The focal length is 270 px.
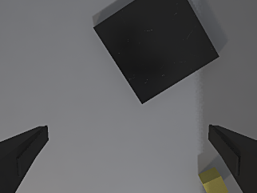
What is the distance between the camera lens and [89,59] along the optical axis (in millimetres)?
247

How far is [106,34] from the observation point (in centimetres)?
23.4

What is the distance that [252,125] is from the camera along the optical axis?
261mm

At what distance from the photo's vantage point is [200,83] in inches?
9.91
